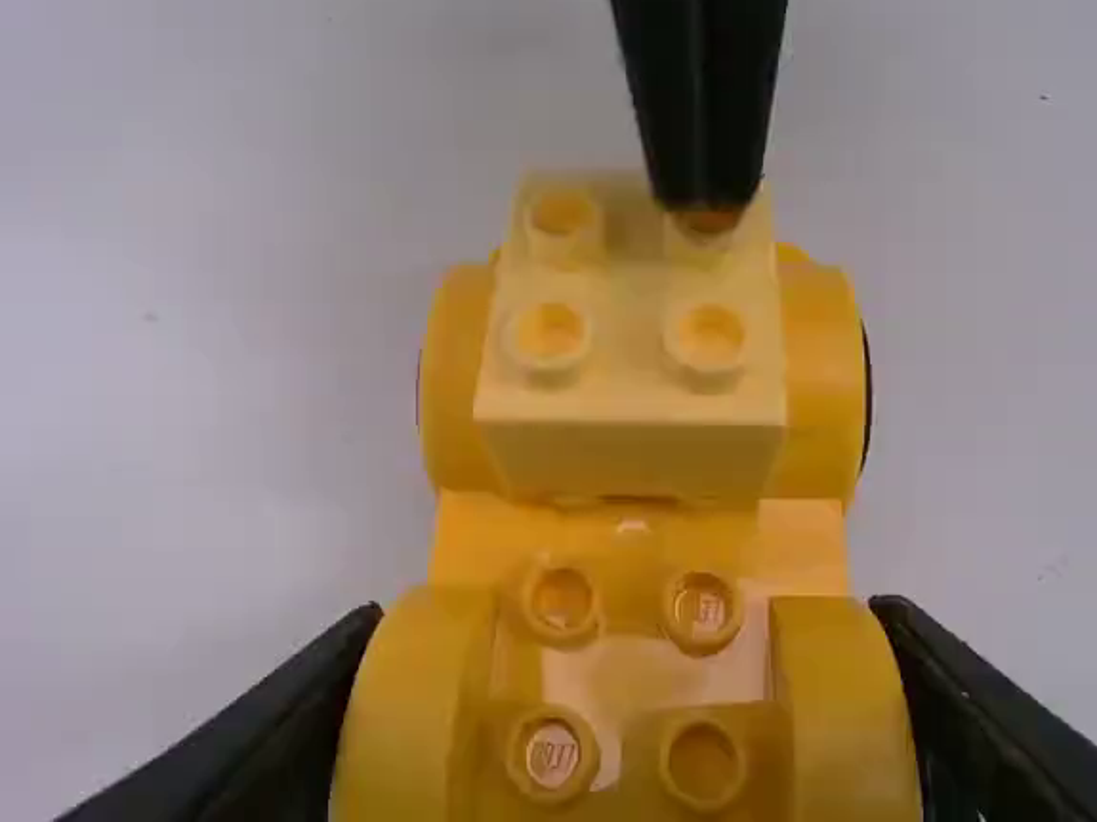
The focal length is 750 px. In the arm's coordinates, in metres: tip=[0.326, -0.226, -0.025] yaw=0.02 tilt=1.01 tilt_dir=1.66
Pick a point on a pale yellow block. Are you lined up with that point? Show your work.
Pale yellow block: at (630, 390)
Where the gripper would land if lowered vertically: (630, 641)
Error right in the image ~ 0.004 m
Error up in the image ~ 0.020 m
Image right, in the arm's axes = (cos(yaw), sin(yaw)) = (cos(0.02), sin(0.02)) = (1.000, 0.020)
Image up, in the arm's axes = (-sin(yaw), cos(yaw)) = (-0.020, 1.000)
Move = error right * image right + error up * image up = 0.004 * (1.000, 0.020) + 0.020 * (-0.020, 1.000) = (0.004, 0.020) m
New position = tip + move = (0.326, -0.226) + (0.004, 0.020) = (0.330, -0.206) m
Distance to move = sqrt(0.004**2 + 0.020**2) = 0.02040 m
Lined up (within 0.02 m)? 0.02040 >= 0.02, so no
